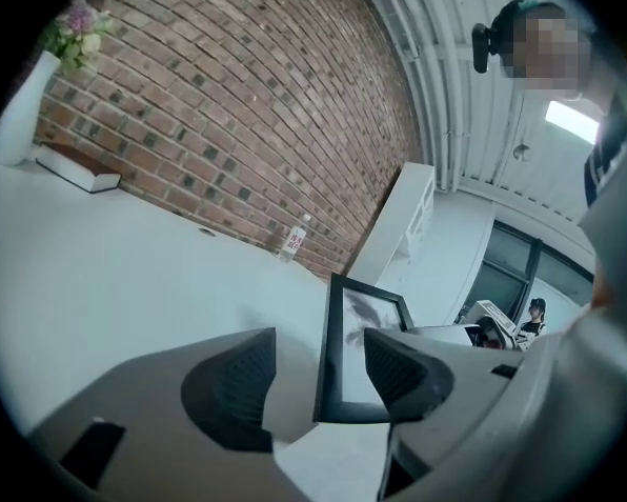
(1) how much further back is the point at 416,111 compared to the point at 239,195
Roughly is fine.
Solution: approximately 54 cm
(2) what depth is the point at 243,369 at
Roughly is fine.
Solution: approximately 7 cm
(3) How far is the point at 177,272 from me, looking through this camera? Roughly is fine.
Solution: approximately 21 cm
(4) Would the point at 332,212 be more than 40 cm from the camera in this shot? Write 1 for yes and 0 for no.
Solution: 1
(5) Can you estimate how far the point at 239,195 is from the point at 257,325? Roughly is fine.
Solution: approximately 51 cm
